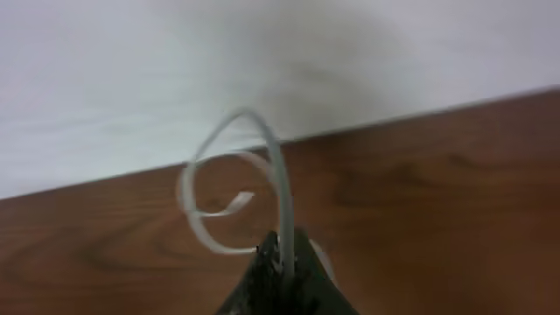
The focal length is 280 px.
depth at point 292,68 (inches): 11
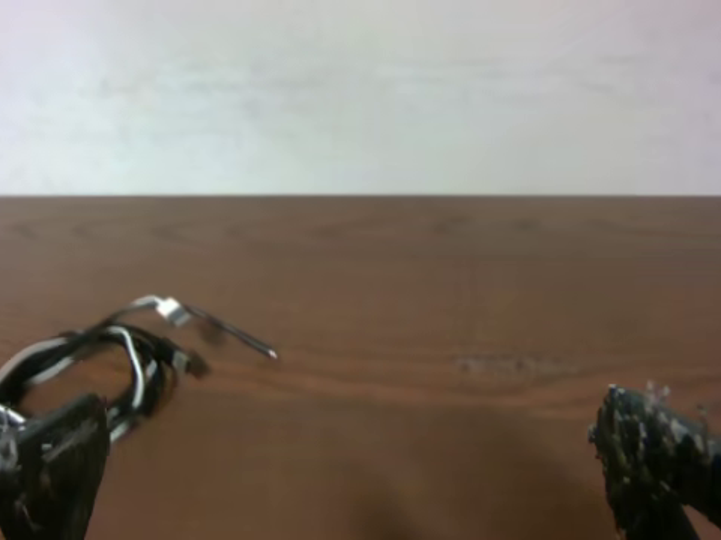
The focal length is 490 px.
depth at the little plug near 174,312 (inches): 14
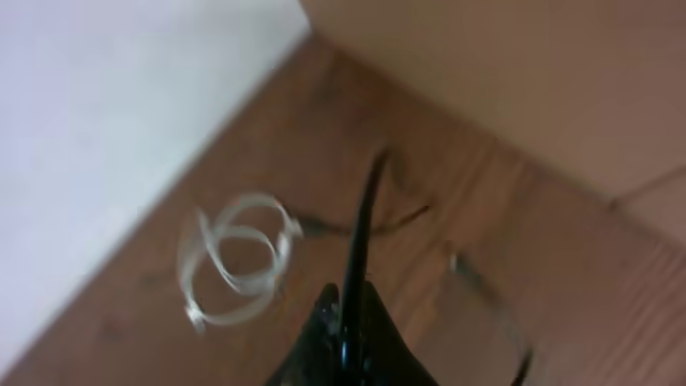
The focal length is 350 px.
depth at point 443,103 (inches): 15
